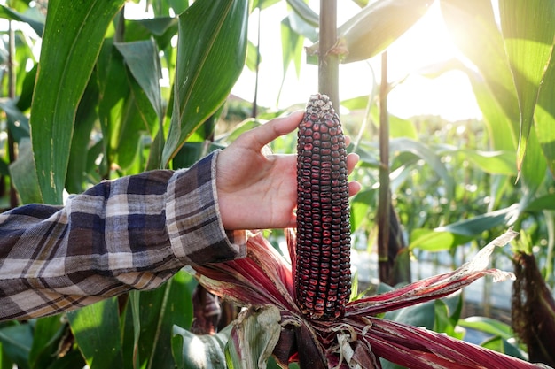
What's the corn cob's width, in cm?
approx. 4.3 centimeters
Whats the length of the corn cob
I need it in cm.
approx. 18.8 centimeters
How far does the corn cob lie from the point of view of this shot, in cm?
approx. 67.6 centimeters
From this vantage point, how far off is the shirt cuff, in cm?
approx. 70.0 centimeters
